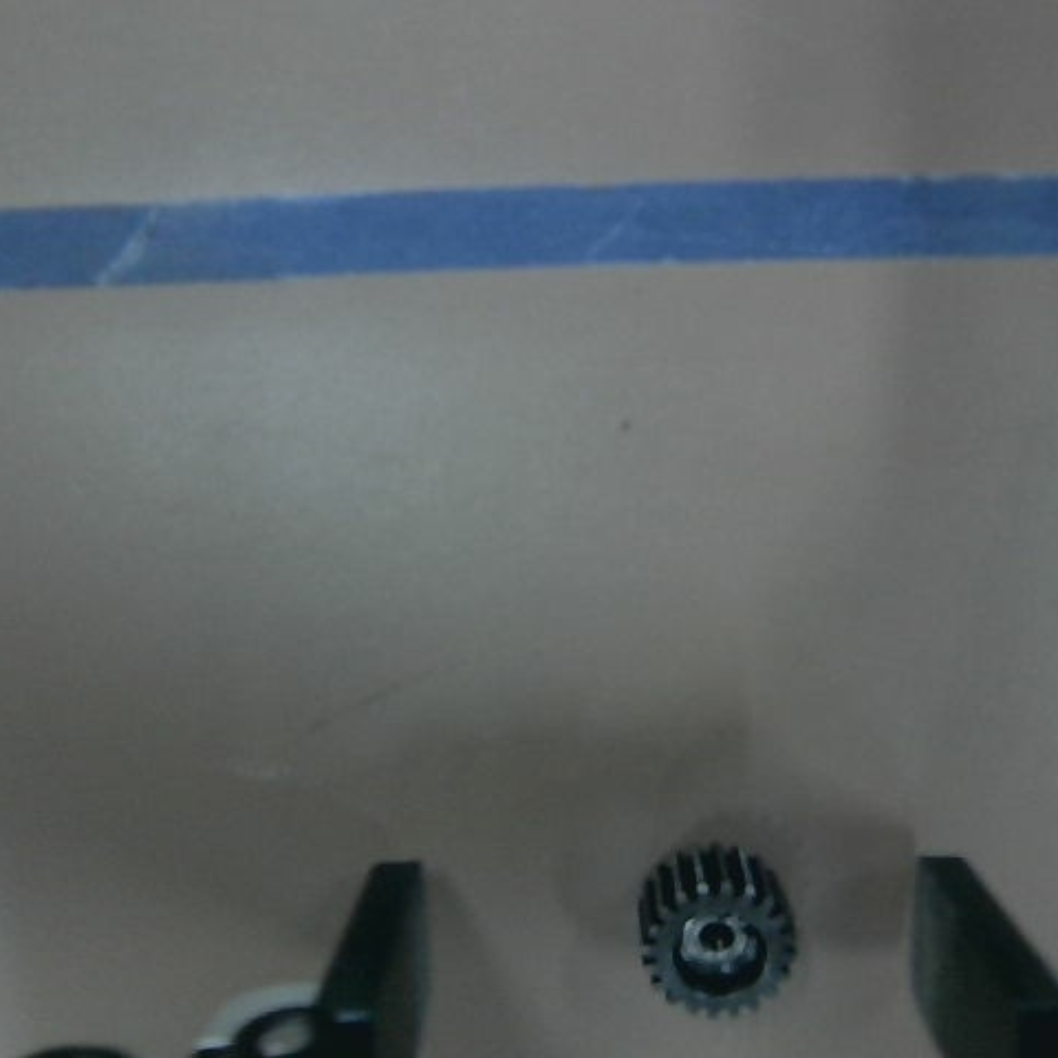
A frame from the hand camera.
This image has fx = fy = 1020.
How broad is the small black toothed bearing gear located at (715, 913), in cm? 2.2
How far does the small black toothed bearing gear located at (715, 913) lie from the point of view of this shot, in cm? 14.5
